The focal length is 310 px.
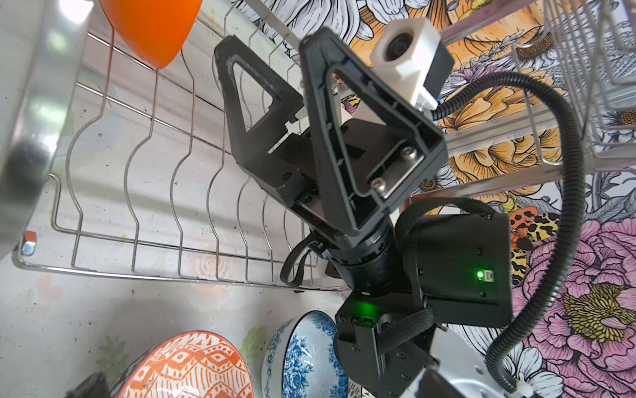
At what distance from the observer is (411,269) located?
0.231m

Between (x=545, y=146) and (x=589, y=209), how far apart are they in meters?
0.141

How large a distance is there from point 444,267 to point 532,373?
24.72 inches

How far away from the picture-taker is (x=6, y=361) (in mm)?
150

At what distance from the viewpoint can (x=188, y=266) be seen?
0.875 ft

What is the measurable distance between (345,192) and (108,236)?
184 mm

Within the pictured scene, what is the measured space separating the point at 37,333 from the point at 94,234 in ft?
0.223

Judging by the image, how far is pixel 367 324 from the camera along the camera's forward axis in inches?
9.62

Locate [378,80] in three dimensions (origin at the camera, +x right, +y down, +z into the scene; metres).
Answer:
(0.025, -0.048, 0.145)

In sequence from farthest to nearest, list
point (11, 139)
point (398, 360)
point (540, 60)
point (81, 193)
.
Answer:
point (540, 60)
point (398, 360)
point (81, 193)
point (11, 139)

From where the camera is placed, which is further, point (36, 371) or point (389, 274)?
point (389, 274)

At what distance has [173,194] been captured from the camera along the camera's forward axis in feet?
0.879

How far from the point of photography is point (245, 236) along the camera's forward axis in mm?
339

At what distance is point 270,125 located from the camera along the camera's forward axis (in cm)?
23.6

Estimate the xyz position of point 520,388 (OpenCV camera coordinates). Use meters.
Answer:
(0.147, 0.132, 0.256)

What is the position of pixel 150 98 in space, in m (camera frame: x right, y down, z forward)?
(-0.154, -0.086, 0.270)

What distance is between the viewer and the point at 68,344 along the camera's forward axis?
17.8 centimetres

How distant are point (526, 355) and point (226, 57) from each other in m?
0.773

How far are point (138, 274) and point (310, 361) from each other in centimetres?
22.2

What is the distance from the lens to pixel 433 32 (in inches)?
8.57

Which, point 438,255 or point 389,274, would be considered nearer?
point 438,255

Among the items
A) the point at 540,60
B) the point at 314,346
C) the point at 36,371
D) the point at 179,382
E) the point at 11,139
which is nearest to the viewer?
the point at 11,139

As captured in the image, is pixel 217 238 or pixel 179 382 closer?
pixel 179 382
